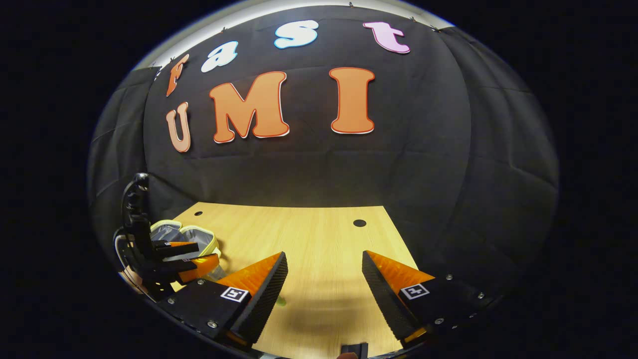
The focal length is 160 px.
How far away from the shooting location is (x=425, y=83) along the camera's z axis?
0.427 meters

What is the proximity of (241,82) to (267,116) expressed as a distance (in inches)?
9.05

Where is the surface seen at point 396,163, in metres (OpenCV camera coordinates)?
(0.332, -0.104, 0.631)

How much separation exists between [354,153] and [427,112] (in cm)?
39.9

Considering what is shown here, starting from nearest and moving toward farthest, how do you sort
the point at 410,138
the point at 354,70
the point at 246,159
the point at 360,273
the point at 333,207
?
the point at 360,273 < the point at 354,70 < the point at 410,138 < the point at 246,159 < the point at 333,207

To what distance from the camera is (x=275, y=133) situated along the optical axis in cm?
58.9

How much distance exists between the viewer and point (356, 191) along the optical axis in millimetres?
713

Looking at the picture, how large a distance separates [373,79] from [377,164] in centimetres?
40.6

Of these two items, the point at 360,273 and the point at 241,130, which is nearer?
the point at 360,273

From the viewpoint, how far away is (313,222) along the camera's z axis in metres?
0.655

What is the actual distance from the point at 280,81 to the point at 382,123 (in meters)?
0.440

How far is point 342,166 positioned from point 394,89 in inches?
17.12

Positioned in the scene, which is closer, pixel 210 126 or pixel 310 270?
pixel 310 270

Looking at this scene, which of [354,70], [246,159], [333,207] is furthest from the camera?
[333,207]

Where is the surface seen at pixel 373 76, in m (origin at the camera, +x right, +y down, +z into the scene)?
(0.205, -0.467, 0.451)

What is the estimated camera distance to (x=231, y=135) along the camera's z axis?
595 millimetres

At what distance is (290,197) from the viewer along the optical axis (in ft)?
2.450

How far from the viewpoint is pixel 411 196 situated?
0.670 m

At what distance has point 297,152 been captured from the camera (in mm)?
630

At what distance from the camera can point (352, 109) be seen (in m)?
0.530

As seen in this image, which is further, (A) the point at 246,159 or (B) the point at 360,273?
(A) the point at 246,159

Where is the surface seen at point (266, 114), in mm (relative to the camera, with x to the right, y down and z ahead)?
(-206, -309, 549)

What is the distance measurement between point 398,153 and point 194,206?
117.3 centimetres
